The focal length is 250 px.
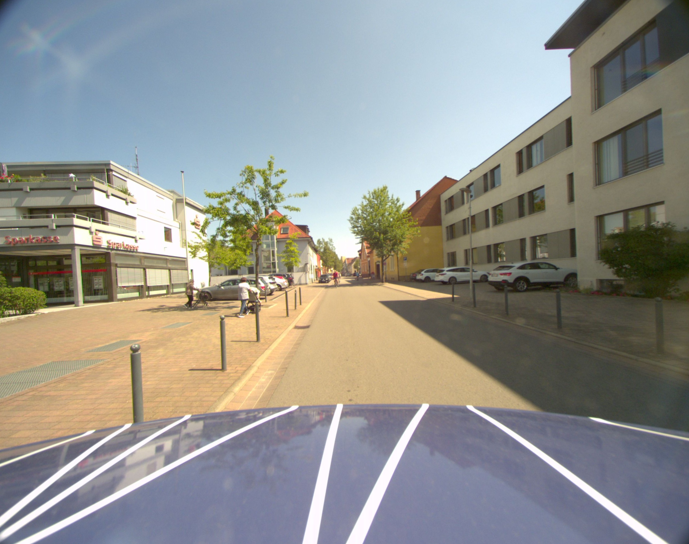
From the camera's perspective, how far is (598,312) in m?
7.96

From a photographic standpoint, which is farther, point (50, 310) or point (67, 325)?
point (50, 310)

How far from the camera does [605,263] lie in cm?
934

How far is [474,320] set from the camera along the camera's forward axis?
8.20 metres

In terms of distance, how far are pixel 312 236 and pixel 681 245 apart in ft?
116

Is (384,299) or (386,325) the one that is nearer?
(386,325)

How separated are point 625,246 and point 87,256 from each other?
26661 mm

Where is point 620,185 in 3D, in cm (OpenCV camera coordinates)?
(1107, -345, 1046)

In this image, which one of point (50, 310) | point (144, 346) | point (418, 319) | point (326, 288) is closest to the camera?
point (144, 346)

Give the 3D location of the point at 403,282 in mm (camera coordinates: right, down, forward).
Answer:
(6978, 1317, 30102)

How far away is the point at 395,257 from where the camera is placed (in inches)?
1368

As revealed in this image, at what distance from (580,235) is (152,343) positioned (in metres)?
17.4

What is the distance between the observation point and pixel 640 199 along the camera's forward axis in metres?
9.78

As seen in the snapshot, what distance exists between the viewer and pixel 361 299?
587 inches

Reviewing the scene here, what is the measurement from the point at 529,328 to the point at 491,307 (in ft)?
11.5

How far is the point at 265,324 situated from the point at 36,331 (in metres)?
8.06

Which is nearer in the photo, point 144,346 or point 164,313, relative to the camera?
point 144,346

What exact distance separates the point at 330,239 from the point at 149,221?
28070mm

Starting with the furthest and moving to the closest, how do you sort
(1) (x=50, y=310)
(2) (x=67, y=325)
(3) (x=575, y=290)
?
(1) (x=50, y=310) → (3) (x=575, y=290) → (2) (x=67, y=325)

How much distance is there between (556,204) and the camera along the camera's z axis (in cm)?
1634

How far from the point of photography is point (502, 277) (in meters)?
13.5

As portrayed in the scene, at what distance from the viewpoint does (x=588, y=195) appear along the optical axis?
11725 millimetres

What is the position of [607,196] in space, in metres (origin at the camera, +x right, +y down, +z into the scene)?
(11.03, -3.17, 10.95)
